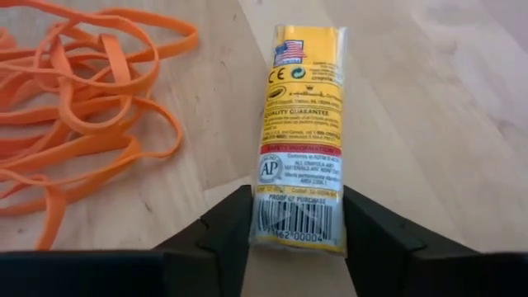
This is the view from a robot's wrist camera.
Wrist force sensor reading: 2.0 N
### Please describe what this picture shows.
A small yellow and white labelled package lies near the dark jaws of a gripper, with a tangle of orange bands to its left on a pale surface.

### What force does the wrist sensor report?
The wrist sensor reports a force of 2.0 N.

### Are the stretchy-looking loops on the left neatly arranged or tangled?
They are tangled together in a loose pile.

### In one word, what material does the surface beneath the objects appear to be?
Wood

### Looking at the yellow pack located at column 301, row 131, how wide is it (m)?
approx. 0.028 meters

